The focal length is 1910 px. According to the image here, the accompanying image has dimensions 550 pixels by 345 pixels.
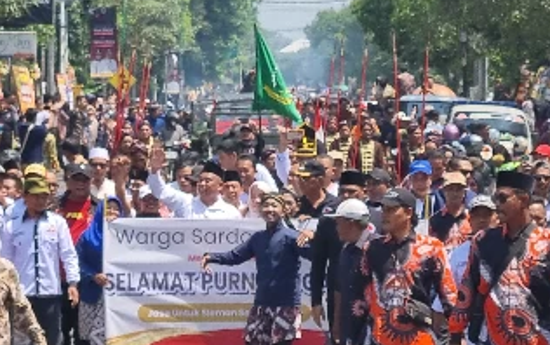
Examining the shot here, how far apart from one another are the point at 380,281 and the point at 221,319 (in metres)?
4.39

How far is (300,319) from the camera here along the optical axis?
46.6ft

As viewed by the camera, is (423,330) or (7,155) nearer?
(423,330)

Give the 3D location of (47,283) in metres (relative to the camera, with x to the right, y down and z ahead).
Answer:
(-1.56, 0.76, 13.08)

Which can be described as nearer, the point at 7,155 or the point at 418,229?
the point at 418,229

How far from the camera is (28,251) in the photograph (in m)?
13.1

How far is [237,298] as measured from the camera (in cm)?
1483

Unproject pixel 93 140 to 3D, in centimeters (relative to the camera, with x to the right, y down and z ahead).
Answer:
(-363, -64, 3813)

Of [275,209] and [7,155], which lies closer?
[275,209]

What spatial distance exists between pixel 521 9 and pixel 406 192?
39854mm

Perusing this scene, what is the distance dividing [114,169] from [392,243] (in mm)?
6270

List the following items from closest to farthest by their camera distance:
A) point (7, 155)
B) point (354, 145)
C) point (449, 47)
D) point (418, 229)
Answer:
point (418, 229) → point (7, 155) → point (354, 145) → point (449, 47)

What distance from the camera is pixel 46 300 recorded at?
13114mm

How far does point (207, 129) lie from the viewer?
4078 centimetres

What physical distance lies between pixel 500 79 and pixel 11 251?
56420 millimetres

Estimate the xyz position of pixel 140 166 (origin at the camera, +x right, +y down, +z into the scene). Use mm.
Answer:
(-1325, -60, 18761)

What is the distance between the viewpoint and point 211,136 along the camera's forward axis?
36.8 m

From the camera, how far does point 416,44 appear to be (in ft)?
245

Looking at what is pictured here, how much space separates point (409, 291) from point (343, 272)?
0.65 m

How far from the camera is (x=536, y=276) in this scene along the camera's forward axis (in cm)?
964

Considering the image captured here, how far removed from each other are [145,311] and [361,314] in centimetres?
430

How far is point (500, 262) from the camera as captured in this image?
9.66 meters

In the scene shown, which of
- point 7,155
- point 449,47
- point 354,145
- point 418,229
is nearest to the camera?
point 418,229
